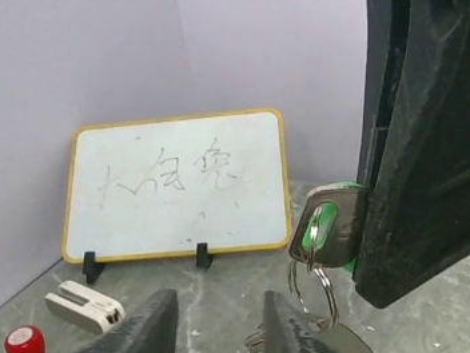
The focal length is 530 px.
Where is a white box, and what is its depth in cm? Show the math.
Pixel: (84, 306)
Opposite edges: (76, 324), (92, 289)
Size in the image = sqrt((92 - 76)^2 + (324 - 289)^2) = 38 px
Real size ≈ 4.4 cm
Distance = focal length * real size / size in the image = 530 * 4.4 / 38 = 61.4 cm
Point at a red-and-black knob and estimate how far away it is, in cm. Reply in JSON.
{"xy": [23, 345], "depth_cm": 48.9}
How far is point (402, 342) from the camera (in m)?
0.52
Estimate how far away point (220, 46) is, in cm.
83.1
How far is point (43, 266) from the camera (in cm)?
74.1
